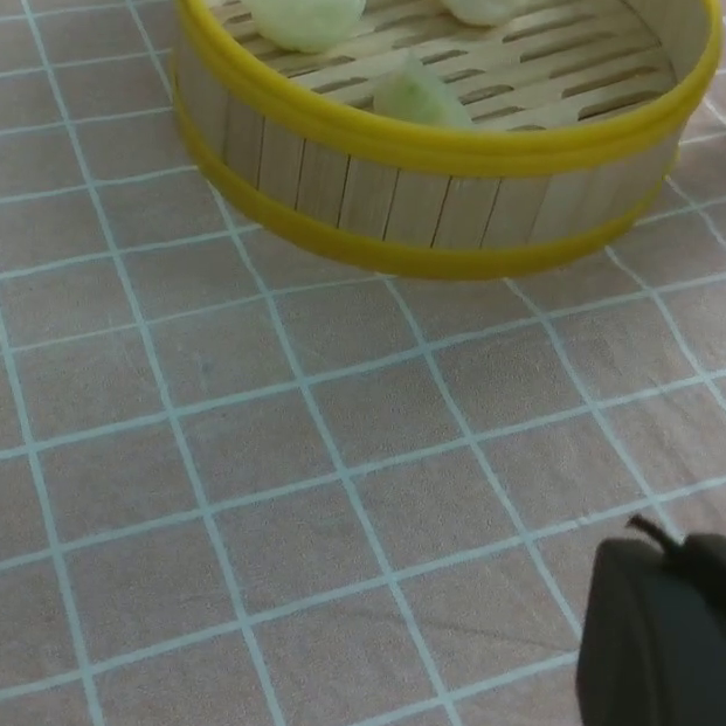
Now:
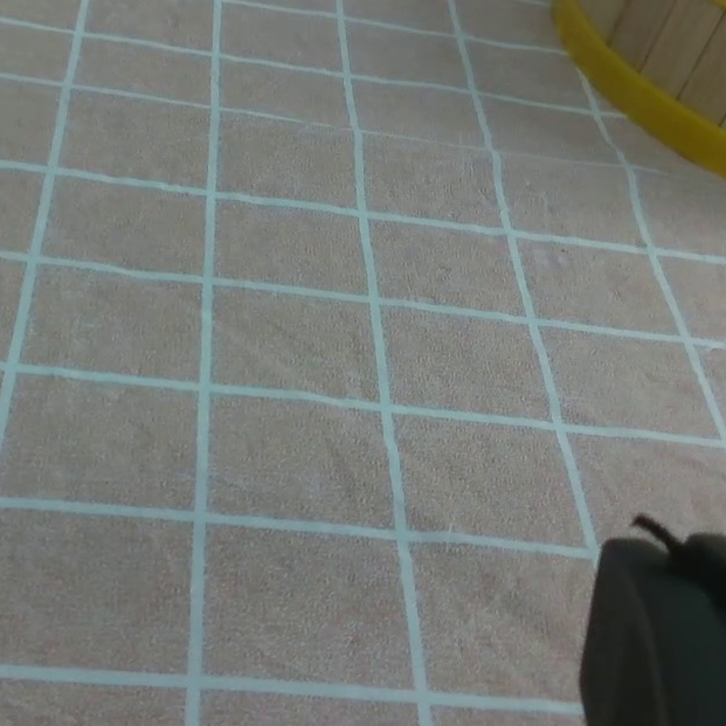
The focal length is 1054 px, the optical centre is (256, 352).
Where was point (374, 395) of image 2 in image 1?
[73, 662]
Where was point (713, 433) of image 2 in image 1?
[376, 570]
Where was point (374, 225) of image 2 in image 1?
[44, 456]
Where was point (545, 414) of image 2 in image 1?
[230, 613]
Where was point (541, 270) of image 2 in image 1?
[207, 446]
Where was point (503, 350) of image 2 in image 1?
[182, 557]
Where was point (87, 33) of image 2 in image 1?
out of view
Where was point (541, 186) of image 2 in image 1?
[192, 345]
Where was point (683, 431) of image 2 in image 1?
[351, 581]
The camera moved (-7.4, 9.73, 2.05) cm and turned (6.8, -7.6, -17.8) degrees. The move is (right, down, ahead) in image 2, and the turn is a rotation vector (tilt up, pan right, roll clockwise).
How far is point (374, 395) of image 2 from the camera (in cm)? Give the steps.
Same point in image 1: (73, 662)
Lens distortion: small
With the camera's turn undone = (73, 662) rotated by (-6.8, 7.6, 17.8) degrees = (101, 742)
Shift in y = 742 − 395 = 347 px
Pixels from centre = 742 − 352 = 390 px
Depth = (focal length × move down − pixels from centre × move ahead) ÷ shift = (1054 × 9.73 − 390 × 2.05) ÷ 347 = (10255.42 − 799.5) ÷ 347 = 9455.92 ÷ 347 = 27.3 cm
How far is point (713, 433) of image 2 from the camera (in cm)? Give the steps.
Same point in image 1: (376, 570)
Lens distortion: small
With the camera's turn undone = (376, 570) rotated by (-6.8, 7.6, 17.8) degrees = (428, 759)
Shift in y = 759 − 433 = 326 px
Pixels from centre = 759 − 352 = 407 px
Depth = (focal length × move down − pixels from centre × move ahead) ÷ shift = (1054 × 9.73 − 407 × 2.05) ÷ 326 = (10255.42 − 834.35) ÷ 326 = 9421.07 ÷ 326 = 28.9 cm
